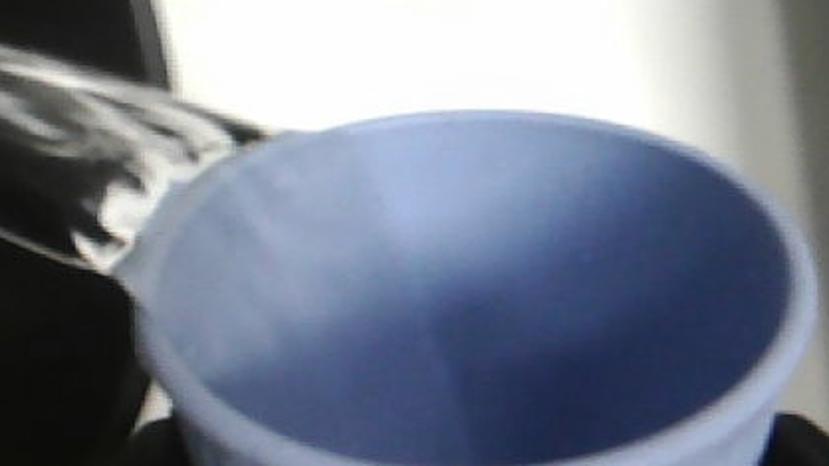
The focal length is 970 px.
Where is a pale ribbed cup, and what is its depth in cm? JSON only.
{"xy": [471, 355], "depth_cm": 15.3}
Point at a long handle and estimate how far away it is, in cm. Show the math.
Location: (58, 155)
Endpoints: (9, 238), (63, 64)
Span in the image = √((63 - 9)² + (238 - 64)²) = 182 px
Physical span ≈ 2.5 cm
Distance from the camera = focal length × physical span / span in the image = 970 × 2.5 / 182 = 13.3 cm
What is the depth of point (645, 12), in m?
0.387
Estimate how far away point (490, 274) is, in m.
0.147
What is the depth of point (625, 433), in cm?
14.6
